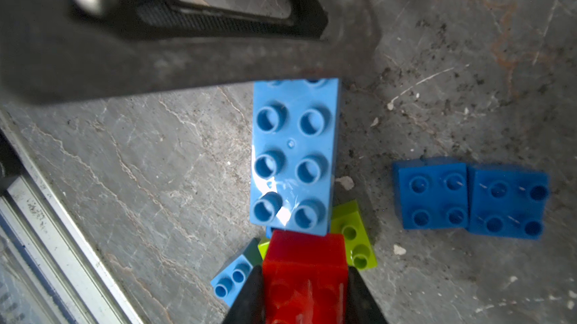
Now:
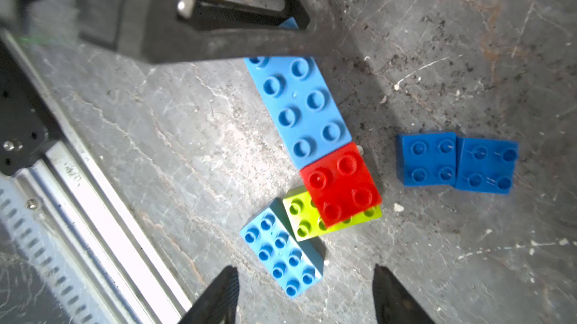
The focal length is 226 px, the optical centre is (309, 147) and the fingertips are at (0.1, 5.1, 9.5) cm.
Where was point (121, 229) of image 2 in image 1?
[87, 271]
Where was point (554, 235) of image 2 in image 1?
out of view
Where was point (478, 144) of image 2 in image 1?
[495, 179]
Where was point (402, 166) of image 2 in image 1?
[401, 203]
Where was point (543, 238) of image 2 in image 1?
out of view
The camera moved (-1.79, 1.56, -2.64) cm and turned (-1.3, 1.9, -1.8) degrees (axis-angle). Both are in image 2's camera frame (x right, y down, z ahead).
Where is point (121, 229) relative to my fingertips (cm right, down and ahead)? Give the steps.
In image 1: (87, 271)
Lens distortion: small
With the camera's turn undone = (87, 271) rotated by (1.3, -1.9, 1.8) degrees = (71, 261)
Parallax in x = 71 - 121 = -50 px
Pixels from centre = 71 - 309 = -238 px
Depth = (focal length * move right - pixels from centre * move ahead) / parallax = (226 * (-1.79) - (-238) * (-2.64)) / (-50) = (-404.54 - 628.32) / (-50) = -1032.86 / (-50) = 20.7 cm
Right of the camera: about -17.2 cm
Down from the camera: about 6.9 cm
Offset = (right, down, depth) - fingertips = (-17.2, 6.9, 20.7) - (0.1, 5.1, 9.5) = (-17.3, 1.8, 11.2) cm
Between the fingers? no
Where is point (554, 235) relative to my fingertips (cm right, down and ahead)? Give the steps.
In image 1: out of view, so can't triangulate
Depth: about 15.9 cm
Right of the camera: about 17.3 cm
Down from the camera: about 5.8 cm
Offset = (right, down, depth) - fingertips = (17.3, 5.8, 15.9) - (0.1, 5.1, 9.5) = (17.2, 0.7, 6.4) cm
Between the fingers? no
